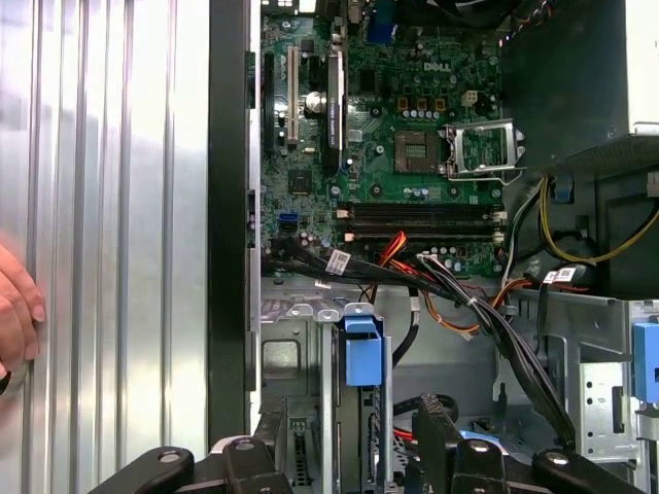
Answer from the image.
The spot at pixel <559, 90> — depth?
323 mm
Which is at less depth: the spot at pixel <548, 330> or the spot at pixel <274, 428>?
the spot at pixel <274, 428>
distance camera the spot at pixel <472, 223>
382 mm
The spot at pixel <322, 166> is less than 700 mm from camera, true?
yes
Guess how far the spot at pixel <538, 190> is from the lens.
387 mm
From where this photo was taken, how far away is the spot at pixel <184, 414>?
371 mm
How far are the spot at pixel <548, 330> and the spot at pixel <472, 223> from each other?
114 mm
how far is it the spot at pixel <538, 190> to the spot at pixel <184, 414>
391 mm
